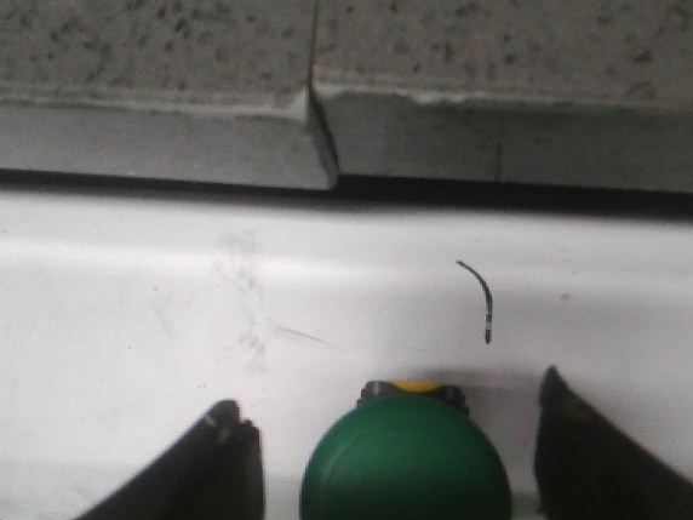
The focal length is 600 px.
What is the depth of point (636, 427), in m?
0.181
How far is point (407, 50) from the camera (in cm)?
10.1
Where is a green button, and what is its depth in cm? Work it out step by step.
Position in the image: (407, 497)
Edges: (302, 487), (508, 487)
Size in the image = 508 - 302 = 206 px
Actual size ≈ 3.8 cm
Depth = focal length * actual size / size in the image = 600 * 3.8 / 206 = 11.1 cm
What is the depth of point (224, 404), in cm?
11.1
